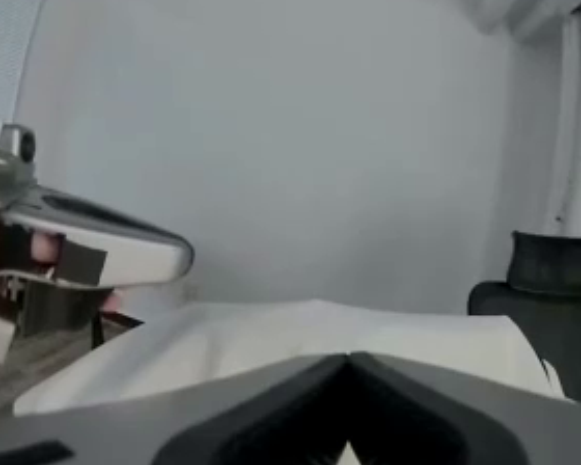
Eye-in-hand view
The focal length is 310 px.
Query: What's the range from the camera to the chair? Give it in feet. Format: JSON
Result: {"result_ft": 2.0}
